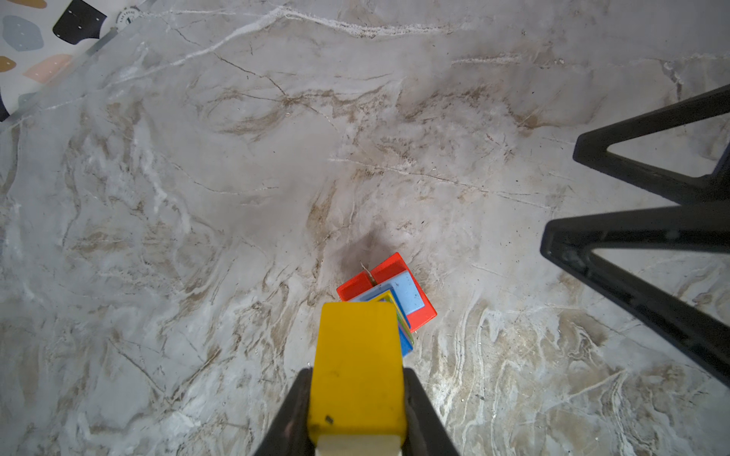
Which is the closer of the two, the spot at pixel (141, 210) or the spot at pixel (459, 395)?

Looking at the spot at pixel (141, 210) and the spot at pixel (459, 395), what sits nearer the lens is the spot at pixel (459, 395).

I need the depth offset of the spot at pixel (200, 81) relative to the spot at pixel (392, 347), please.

From the viewpoint, the spot at pixel (200, 81) is farther than the spot at pixel (392, 347) by approximately 0.211 m.

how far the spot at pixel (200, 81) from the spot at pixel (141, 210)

As the crow flies, the spot at pixel (200, 81) to the spot at pixel (141, 210) is 0.157 m.

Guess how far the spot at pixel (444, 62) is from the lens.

From the lens, the spot at pixel (444, 62) is about 0.271 m away.

